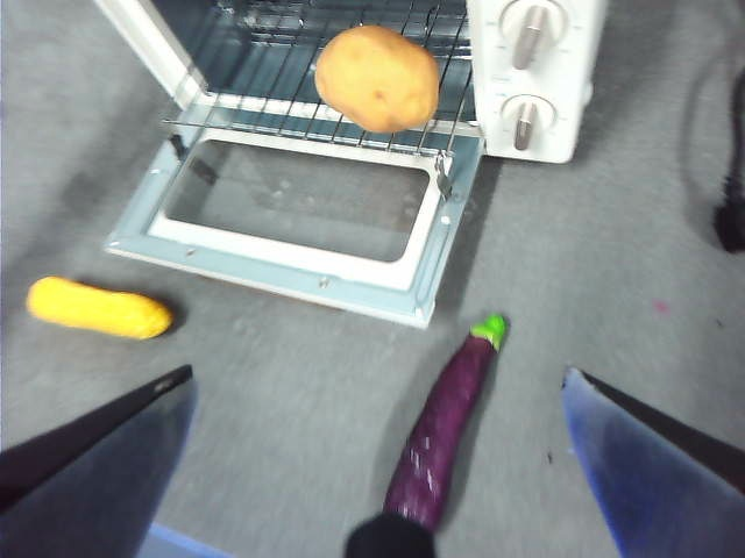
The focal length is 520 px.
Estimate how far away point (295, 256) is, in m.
0.407
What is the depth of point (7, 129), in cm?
60.9
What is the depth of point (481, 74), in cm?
34.6
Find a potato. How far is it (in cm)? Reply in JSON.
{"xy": [378, 78], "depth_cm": 32.9}
